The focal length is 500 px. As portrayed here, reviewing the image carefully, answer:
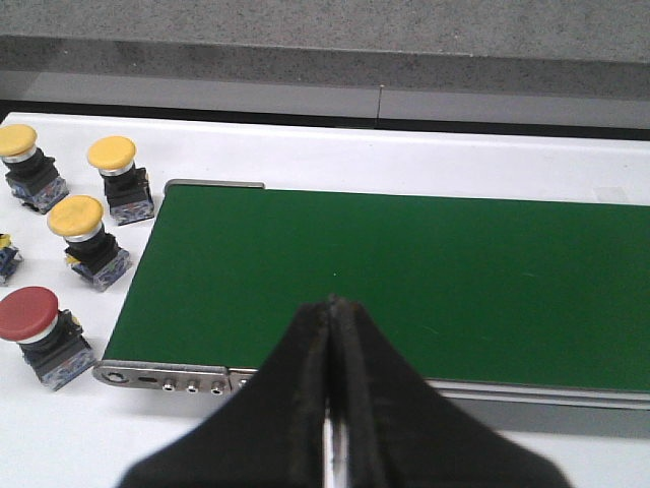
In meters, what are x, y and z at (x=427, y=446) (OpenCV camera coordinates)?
(0.013, 0.029, 0.064)

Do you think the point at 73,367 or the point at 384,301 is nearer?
the point at 384,301

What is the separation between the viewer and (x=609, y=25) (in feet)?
1.672

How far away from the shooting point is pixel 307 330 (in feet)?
0.322

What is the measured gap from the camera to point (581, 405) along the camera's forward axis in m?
0.298

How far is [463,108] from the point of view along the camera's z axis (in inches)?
20.71

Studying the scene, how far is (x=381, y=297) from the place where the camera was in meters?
0.329

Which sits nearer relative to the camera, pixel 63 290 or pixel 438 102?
pixel 63 290

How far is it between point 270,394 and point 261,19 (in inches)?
19.41

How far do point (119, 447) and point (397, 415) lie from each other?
1.050ft

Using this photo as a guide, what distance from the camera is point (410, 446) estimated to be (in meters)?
0.064

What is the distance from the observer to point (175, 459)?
0.061 m

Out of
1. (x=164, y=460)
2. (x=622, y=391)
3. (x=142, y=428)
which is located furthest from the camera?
(x=142, y=428)

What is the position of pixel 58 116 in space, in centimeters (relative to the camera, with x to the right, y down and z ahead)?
(-29.7, -11.6, 55.7)

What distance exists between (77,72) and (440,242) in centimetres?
41.3

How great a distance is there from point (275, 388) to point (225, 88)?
48.6cm

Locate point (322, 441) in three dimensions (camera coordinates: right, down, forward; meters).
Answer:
(-0.001, 0.035, 0.079)

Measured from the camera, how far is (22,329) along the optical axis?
302 mm

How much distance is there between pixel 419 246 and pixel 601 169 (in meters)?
0.269

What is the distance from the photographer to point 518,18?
0.517 m

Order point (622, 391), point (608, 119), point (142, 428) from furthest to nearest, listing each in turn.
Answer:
1. point (608, 119)
2. point (142, 428)
3. point (622, 391)

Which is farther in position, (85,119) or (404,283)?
(85,119)

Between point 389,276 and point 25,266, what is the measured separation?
0.306m
